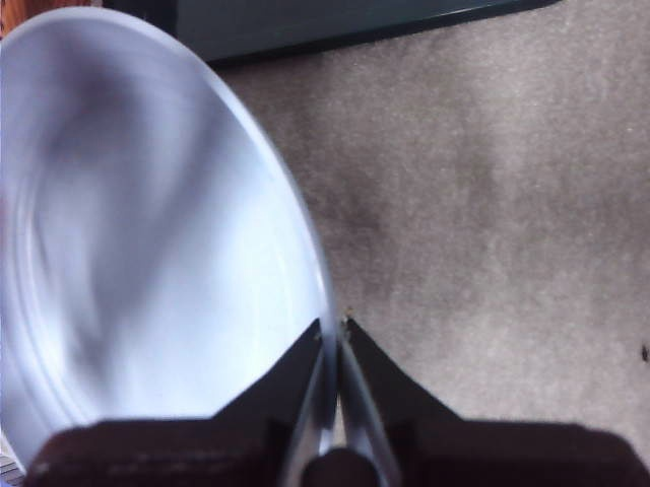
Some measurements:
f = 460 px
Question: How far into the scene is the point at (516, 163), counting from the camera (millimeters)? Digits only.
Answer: 178

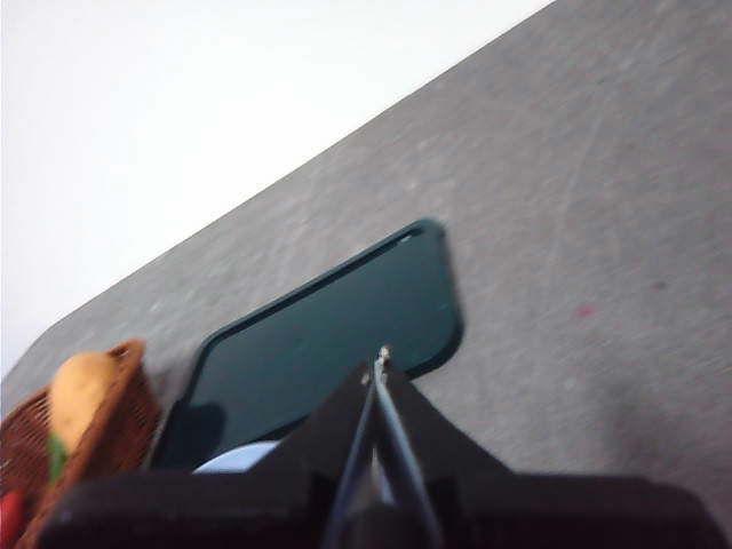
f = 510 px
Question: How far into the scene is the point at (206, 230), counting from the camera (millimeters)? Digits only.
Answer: 834

